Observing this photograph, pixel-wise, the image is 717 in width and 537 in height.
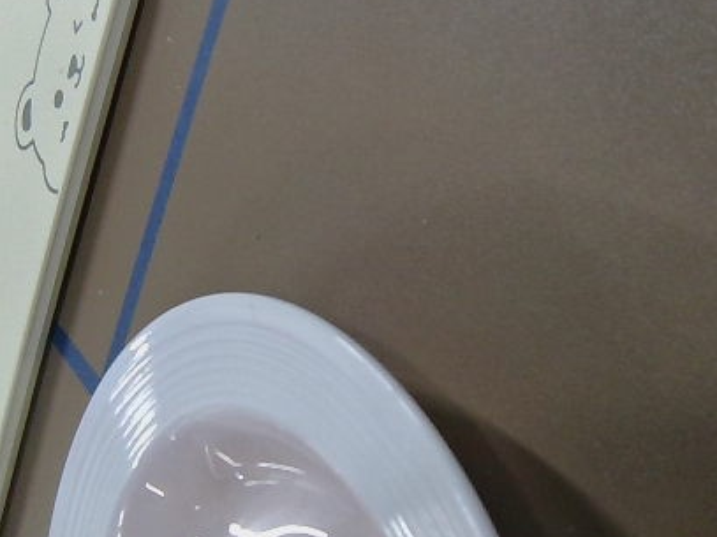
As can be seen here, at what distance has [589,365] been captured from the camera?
17.1 cm

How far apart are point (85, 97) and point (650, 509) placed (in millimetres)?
274

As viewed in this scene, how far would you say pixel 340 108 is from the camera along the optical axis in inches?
9.40

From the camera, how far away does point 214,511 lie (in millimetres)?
228

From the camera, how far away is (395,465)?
16.2 cm

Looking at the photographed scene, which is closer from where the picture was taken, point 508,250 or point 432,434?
point 432,434

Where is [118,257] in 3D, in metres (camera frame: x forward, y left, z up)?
(0.335, 0.098, 0.004)

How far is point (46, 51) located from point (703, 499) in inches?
14.61

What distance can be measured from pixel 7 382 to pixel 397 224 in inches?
9.37

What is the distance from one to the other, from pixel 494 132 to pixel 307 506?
0.338ft

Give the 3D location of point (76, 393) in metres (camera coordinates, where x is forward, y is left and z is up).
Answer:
(0.352, 0.122, -0.054)

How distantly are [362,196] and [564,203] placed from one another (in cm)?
6.7

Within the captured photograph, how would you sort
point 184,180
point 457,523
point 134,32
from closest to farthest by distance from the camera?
point 457,523 → point 184,180 → point 134,32

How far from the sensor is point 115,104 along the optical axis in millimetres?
350

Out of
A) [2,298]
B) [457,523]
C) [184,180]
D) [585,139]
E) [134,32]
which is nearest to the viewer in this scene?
[457,523]

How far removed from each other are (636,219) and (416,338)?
0.066 metres

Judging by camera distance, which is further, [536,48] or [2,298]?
[2,298]

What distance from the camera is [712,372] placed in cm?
15.2

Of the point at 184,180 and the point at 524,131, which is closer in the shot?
the point at 524,131

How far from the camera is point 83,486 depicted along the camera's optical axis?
0.845ft

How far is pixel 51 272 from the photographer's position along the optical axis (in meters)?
0.361

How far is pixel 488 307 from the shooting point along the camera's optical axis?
0.192 meters

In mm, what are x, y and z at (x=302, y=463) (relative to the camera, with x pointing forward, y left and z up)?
(200, 14, -48)
